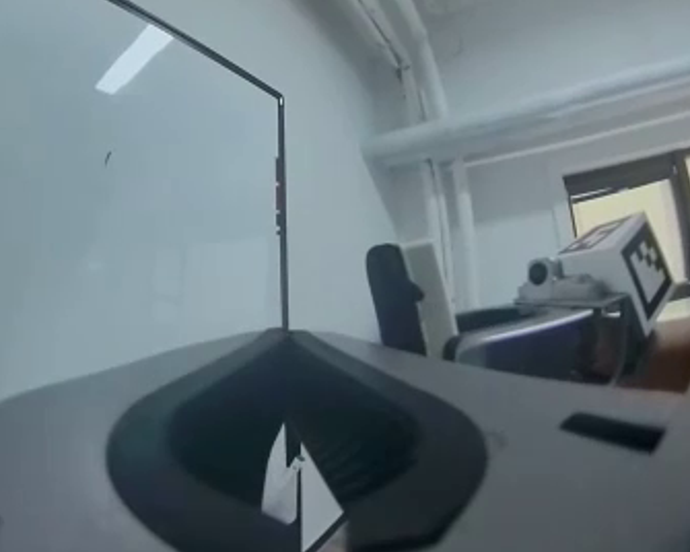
1. closer one? the spot at pixel 324,21 / the spot at pixel 101,89
spot at pixel 101,89
2. closer one? the spot at pixel 353,91 / the spot at pixel 217,260
spot at pixel 217,260
3. closer one? the spot at pixel 345,120 / the spot at pixel 491,254
spot at pixel 345,120
